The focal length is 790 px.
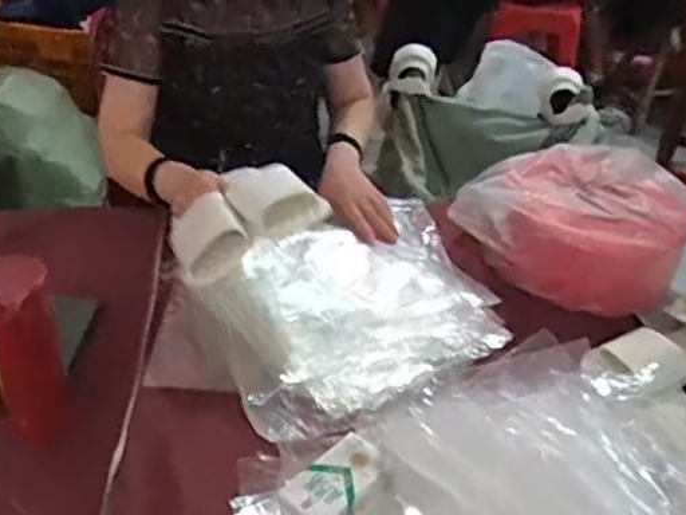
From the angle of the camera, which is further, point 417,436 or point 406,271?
point 406,271

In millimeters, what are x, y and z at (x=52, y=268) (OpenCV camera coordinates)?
(-410, 16, 1108)

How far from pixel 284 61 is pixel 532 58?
650mm

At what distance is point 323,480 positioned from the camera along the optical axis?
0.756 m

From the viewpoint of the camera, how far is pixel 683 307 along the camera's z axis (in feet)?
3.441

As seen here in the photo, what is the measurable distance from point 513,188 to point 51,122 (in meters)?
1.285

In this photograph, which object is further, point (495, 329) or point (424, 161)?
point (424, 161)

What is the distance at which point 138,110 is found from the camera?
3.866 feet

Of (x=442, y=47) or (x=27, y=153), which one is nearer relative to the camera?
(x=27, y=153)

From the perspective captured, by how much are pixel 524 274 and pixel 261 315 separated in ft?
1.205

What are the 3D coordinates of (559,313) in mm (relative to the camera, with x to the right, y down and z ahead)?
(300, 77, 1090)

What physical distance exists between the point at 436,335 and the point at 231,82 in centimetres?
49.9

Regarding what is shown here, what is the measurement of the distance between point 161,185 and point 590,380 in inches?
23.53

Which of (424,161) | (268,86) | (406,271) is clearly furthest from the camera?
(424,161)

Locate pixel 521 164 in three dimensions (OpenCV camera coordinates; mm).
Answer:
(265, -138, 1166)

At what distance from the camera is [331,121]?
1335 millimetres

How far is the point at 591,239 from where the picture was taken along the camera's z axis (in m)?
1.055

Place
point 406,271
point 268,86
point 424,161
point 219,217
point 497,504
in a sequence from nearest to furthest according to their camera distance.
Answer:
point 497,504, point 219,217, point 406,271, point 268,86, point 424,161

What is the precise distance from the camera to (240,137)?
4.042 ft

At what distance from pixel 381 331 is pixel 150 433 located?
307 millimetres

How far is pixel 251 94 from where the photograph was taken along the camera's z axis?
121.5cm

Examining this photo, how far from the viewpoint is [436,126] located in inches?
62.71

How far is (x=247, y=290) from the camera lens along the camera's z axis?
1049 millimetres
